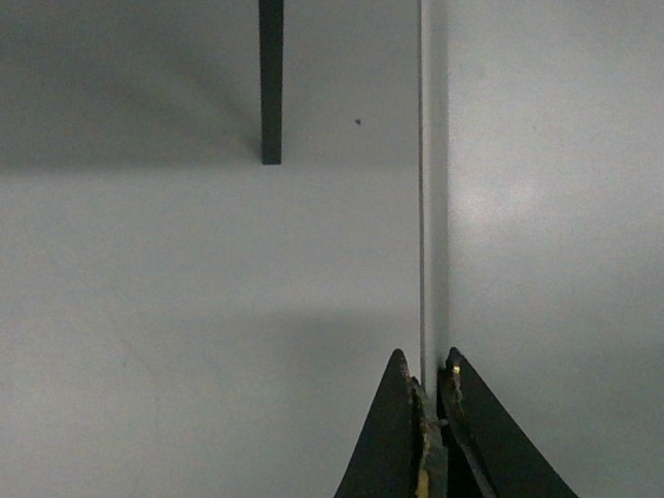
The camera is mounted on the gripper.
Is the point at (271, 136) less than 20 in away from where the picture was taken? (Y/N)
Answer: N.
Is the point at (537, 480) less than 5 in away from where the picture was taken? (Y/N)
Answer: Y.
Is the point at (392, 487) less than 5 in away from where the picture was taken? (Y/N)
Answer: Y.
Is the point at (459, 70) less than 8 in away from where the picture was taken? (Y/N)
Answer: Y.
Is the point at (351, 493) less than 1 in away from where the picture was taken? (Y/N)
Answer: N.
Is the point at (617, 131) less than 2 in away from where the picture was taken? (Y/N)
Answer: N.
